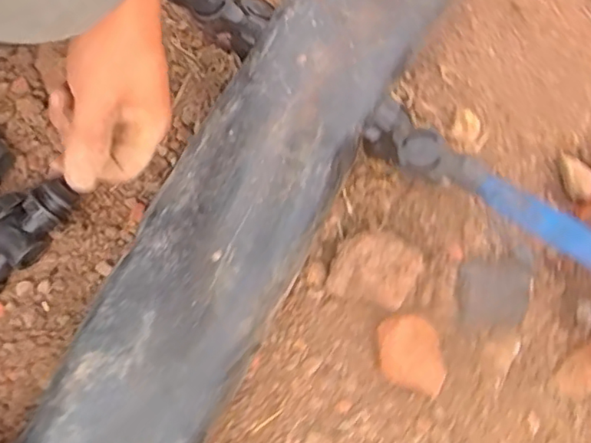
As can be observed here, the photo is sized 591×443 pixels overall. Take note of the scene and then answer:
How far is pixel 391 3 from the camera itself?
15.66 inches

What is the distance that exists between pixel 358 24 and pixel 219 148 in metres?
0.132

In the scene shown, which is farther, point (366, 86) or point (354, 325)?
point (354, 325)

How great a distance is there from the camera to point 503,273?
0.413m

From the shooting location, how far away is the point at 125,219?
454 mm

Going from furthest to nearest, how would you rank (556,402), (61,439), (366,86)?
(556,402) > (366,86) > (61,439)

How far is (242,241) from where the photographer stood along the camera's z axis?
35.0cm

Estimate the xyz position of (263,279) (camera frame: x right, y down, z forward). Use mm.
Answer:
(-20, 36, 350)

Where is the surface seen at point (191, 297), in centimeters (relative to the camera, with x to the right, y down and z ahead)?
(-6.5, 4.8, 35.0)

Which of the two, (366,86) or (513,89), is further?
(513,89)

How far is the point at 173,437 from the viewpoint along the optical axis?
12.96 inches

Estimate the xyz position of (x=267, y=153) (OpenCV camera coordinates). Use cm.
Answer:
(-1.8, -4.4, 36.4)

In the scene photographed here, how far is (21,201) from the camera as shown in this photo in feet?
1.398

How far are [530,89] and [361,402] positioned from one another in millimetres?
302

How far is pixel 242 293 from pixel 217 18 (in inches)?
7.30

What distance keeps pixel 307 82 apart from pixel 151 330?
0.189 meters

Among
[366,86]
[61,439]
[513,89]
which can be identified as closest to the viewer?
[61,439]

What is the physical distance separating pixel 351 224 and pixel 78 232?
215 mm

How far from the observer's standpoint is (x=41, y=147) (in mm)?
450

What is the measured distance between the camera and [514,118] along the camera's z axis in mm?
471

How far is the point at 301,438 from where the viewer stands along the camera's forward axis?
1.311 feet

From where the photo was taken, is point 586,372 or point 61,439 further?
point 586,372

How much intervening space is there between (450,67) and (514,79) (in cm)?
5.8
